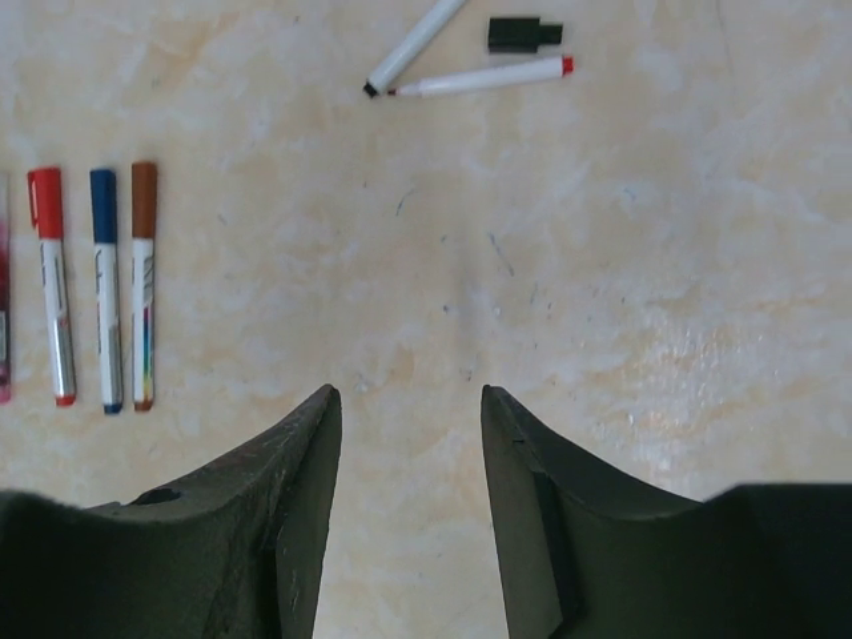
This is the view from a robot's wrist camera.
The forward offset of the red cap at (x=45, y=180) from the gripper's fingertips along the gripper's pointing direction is 0.171 m.
